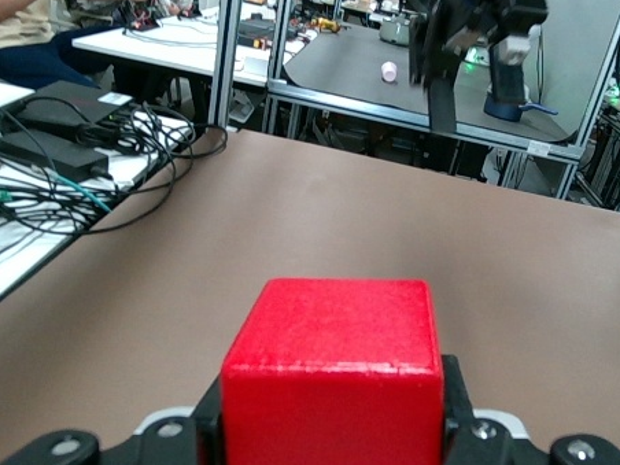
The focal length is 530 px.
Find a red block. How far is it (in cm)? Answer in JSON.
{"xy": [334, 382], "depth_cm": 13.5}
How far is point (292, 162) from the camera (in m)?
1.299
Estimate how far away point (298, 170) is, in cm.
126.0
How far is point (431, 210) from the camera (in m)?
1.222
